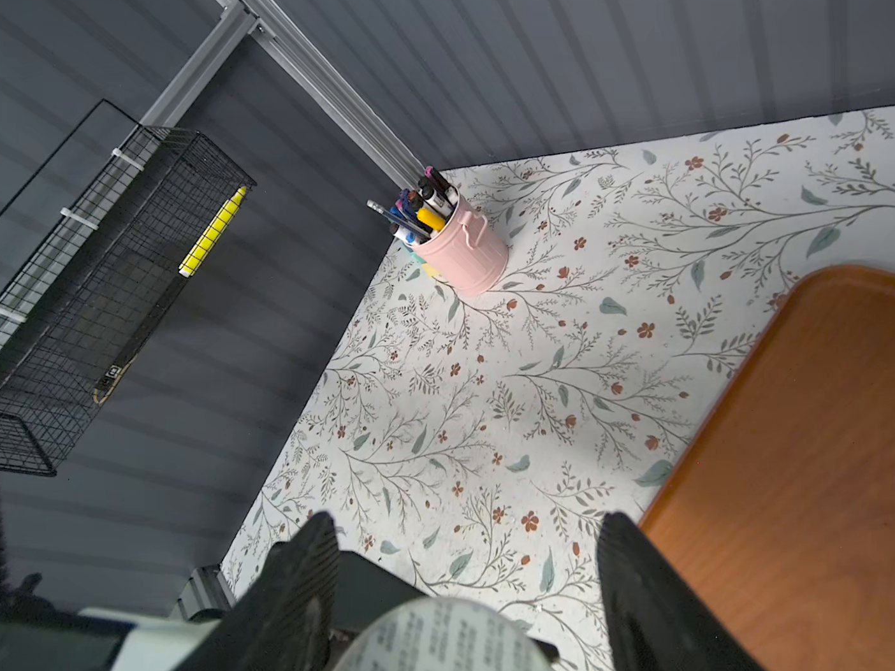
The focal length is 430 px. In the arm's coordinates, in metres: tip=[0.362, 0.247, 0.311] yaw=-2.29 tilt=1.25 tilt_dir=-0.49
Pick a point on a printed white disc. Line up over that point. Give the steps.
Printed white disc: pixel (442, 644)
Where the gripper would land: (732, 643)
Offset right in the image: about -0.010 m
Offset up in the image: about -0.016 m
Image right, in the arm's axes = (cos(yaw), sin(yaw)) = (cos(-2.29), sin(-2.29)) = (-0.659, -0.752)
Image up, in the arm's axes = (-sin(yaw), cos(yaw)) = (0.752, -0.659)
Move = offset right * image right + offset up * image up = -0.010 * (-0.659, -0.752) + (-0.016) * (0.752, -0.659) = (-0.005, 0.018) m
Target = tip + move = (0.362, 0.247) + (-0.005, 0.018) = (0.357, 0.265) m
Length of the move = sqrt((-0.005)^2 + 0.018^2) = 0.019 m
Lined up to begin with (within 0.02 m)? 0.019 < 0.02, so yes
